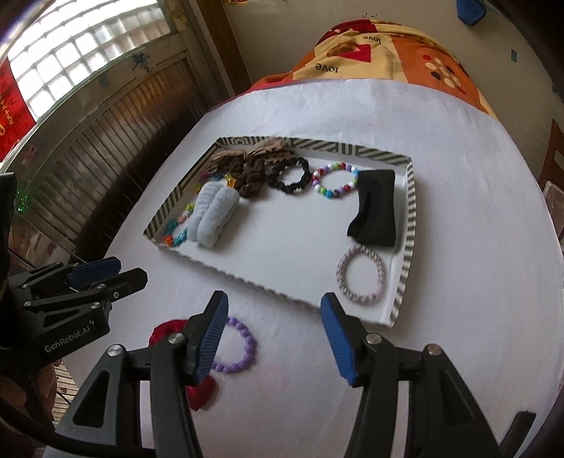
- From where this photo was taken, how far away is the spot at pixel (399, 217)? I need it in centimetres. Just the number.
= 23.4
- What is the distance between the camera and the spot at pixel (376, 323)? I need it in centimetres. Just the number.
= 15.7
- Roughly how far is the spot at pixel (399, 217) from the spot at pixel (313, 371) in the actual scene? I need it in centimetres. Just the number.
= 20.2
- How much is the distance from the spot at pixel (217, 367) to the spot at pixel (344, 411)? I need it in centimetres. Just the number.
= 13.5
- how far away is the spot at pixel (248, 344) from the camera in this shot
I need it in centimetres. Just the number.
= 19.9
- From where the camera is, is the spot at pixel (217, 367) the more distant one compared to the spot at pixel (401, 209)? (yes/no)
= no
